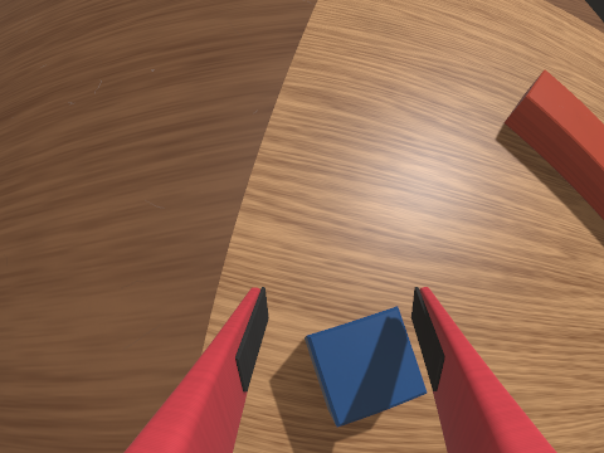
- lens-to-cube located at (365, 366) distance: 4in.
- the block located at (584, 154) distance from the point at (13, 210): 13in.
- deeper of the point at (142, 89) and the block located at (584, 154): The point at (142, 89).
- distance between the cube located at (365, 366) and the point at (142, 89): 8in.
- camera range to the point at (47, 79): 8in.
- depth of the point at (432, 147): 7in.
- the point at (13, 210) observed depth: 6in.
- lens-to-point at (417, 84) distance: 8in.
